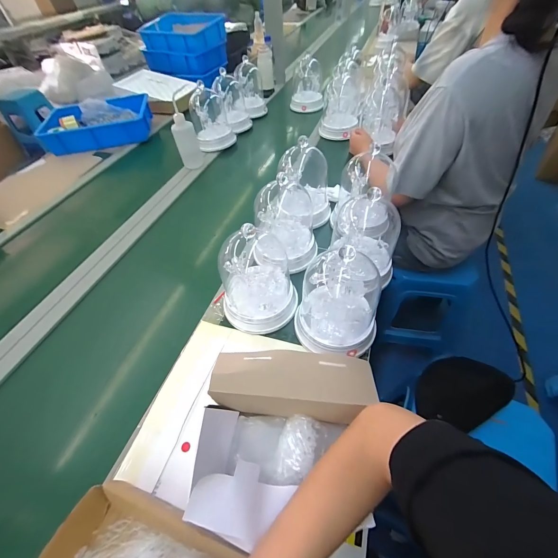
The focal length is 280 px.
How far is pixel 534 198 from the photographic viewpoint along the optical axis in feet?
6.290

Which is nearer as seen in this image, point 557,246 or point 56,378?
point 56,378

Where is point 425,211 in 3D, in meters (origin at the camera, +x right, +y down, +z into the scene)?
(0.427, -0.199, 0.820)

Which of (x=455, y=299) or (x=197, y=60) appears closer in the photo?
(x=455, y=299)

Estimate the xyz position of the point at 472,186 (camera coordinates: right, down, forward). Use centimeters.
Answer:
(47.0, -22.3, 68.0)

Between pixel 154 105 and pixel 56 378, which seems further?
pixel 154 105

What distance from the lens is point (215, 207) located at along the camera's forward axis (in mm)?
1178

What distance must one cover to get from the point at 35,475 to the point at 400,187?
1.121 metres

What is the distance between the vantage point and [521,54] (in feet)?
1.713

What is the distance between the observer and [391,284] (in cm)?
100.9

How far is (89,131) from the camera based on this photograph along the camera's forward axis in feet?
3.629

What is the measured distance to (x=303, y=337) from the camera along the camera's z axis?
20.57 inches

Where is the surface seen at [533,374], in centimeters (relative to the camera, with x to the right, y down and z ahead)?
(106.9, 40.3, 117.8)

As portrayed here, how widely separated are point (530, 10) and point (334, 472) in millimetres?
798

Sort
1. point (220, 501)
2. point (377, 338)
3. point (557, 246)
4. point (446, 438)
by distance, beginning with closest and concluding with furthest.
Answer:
point (446, 438) < point (220, 501) < point (377, 338) < point (557, 246)

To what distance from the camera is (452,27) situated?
3.478 feet

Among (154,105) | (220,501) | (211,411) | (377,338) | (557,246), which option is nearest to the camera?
(220,501)

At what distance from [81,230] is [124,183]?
0.821ft

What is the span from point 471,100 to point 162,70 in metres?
1.538

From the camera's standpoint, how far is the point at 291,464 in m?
0.360

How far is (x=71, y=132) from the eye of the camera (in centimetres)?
109.3

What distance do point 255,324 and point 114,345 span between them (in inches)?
23.98

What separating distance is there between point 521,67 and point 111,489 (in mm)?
960
